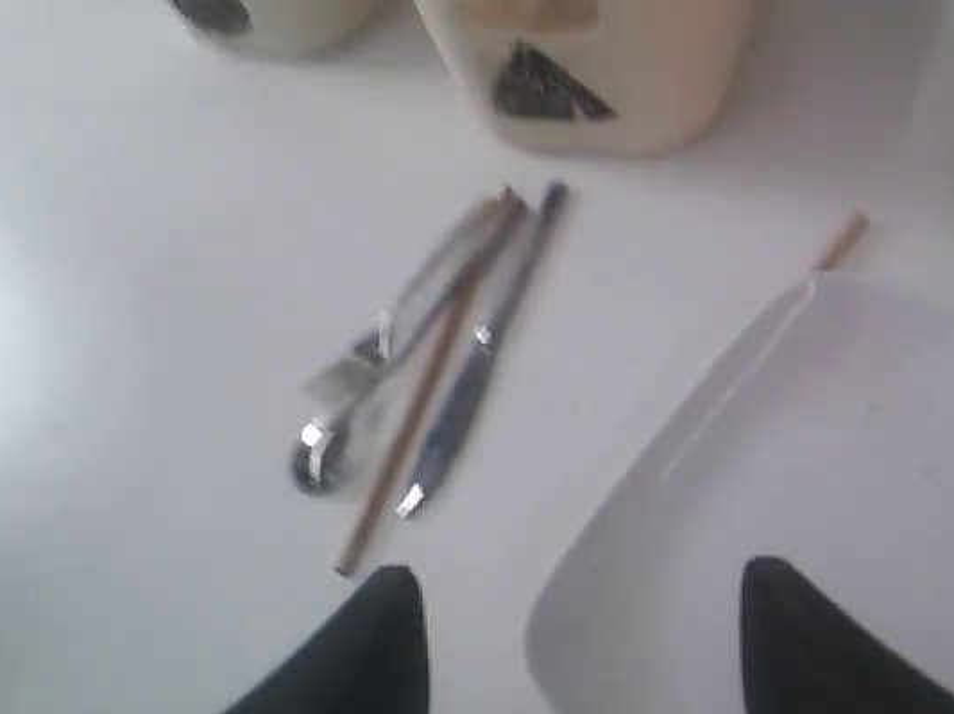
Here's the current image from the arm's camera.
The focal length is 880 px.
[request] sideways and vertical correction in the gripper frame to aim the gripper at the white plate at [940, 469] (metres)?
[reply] It's 0.160 meters to the right and 0.089 meters down in the gripper's frame.
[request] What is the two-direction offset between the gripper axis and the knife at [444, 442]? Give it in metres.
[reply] In the gripper's own frame, pointing the fingers straight at the knife at [444, 442] calls for a shift of 0.056 meters to the left and 0.102 meters down.
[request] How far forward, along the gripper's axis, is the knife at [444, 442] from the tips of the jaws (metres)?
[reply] Around 0.295 meters to go.
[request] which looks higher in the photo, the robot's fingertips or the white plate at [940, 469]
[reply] The white plate at [940, 469] is higher in the photo.
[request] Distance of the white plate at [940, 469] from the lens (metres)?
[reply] 0.373 meters, roughly.
